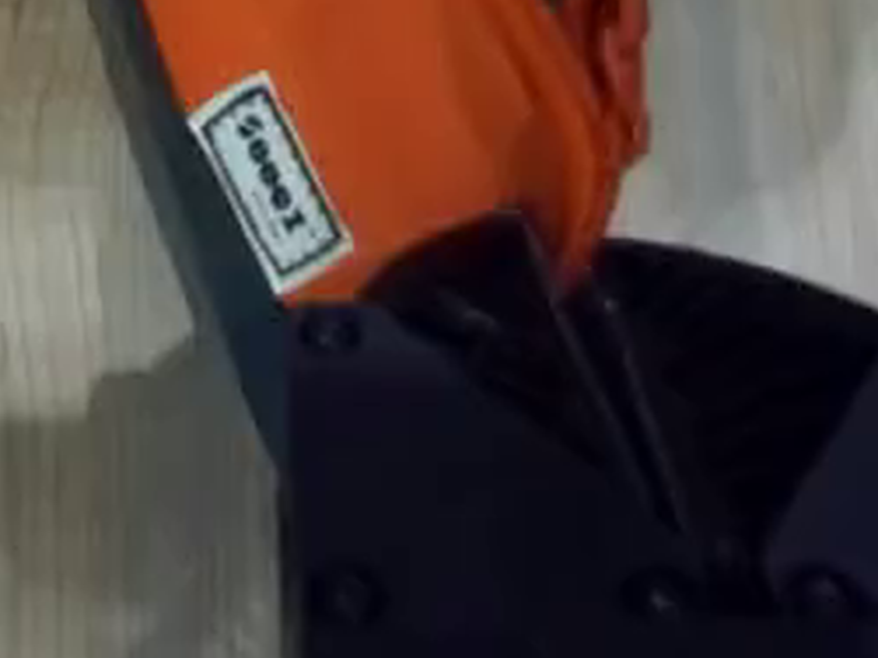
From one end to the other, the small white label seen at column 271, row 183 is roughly 3.5 cm.
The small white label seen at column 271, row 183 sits 21.3 cm from the camera.
